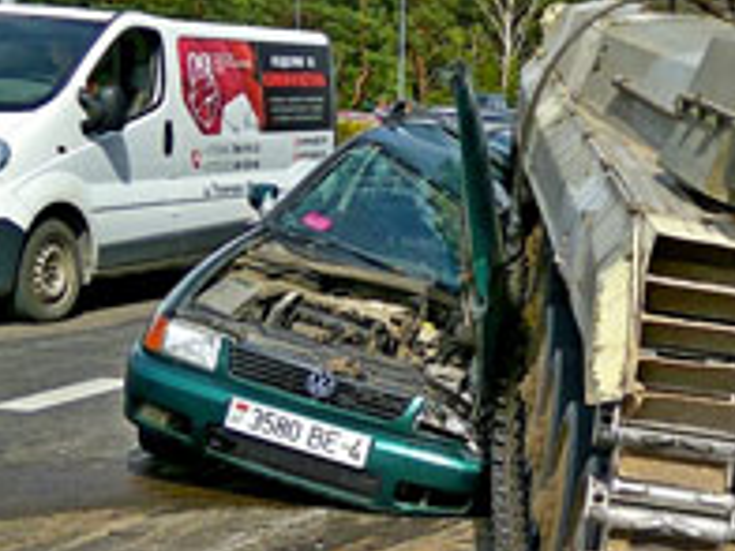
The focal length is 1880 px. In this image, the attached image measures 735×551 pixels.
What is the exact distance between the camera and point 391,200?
857 centimetres

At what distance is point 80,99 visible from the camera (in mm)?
12600

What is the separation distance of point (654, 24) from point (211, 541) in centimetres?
271

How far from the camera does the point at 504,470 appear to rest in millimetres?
6645

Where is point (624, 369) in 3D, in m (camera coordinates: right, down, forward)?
(0.51, 0.19, 3.72)

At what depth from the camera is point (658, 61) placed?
5.90 m

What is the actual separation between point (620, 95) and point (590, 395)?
2733 mm

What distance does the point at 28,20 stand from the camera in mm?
13041

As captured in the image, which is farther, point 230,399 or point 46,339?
point 46,339

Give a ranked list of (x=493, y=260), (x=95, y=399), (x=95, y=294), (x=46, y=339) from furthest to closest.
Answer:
(x=95, y=294), (x=46, y=339), (x=95, y=399), (x=493, y=260)

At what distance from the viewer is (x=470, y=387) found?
7.21m

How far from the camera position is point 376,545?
6.95 m

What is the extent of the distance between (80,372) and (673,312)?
7.06 metres

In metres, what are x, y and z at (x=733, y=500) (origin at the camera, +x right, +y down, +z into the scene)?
(0.76, 0.47, 3.85)

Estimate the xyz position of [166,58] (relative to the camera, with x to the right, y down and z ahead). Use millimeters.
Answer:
(-1381, -1512, 13370)

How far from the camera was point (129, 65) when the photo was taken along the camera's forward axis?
13.2 metres

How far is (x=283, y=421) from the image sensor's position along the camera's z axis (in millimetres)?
7135

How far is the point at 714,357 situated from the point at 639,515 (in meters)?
0.36

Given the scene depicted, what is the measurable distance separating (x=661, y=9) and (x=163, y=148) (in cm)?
574

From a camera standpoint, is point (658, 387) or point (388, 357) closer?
point (658, 387)

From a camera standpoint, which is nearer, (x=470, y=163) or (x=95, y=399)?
(x=470, y=163)

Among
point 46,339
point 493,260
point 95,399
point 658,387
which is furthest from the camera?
point 46,339

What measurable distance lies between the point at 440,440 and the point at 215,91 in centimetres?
723
